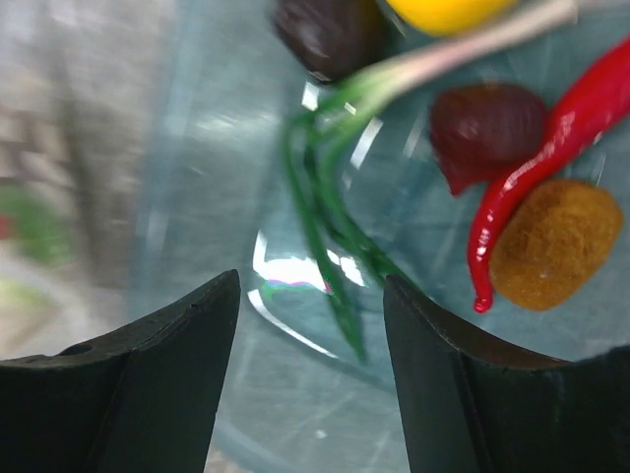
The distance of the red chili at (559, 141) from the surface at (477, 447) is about 165 millimeters.
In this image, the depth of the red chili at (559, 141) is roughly 182 millimeters.
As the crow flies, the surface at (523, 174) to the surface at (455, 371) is 155 millimeters.
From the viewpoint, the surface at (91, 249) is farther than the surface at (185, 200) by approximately 46 millimeters.
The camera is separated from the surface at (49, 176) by 338 millimeters.
